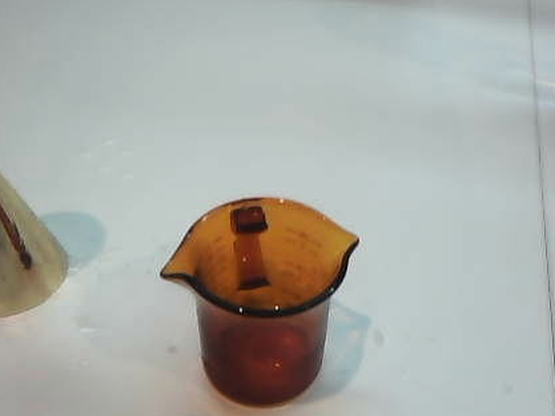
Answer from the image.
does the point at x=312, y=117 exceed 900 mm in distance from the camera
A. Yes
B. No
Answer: B
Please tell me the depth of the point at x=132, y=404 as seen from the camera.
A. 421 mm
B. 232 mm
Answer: B
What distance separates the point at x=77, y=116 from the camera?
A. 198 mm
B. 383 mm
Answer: B
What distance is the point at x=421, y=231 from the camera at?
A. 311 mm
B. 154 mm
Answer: A
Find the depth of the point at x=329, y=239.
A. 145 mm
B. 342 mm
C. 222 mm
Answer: C
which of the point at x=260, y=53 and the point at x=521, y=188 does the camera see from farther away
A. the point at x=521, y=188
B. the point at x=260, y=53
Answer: B
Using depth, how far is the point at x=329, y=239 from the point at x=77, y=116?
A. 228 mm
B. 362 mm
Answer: A
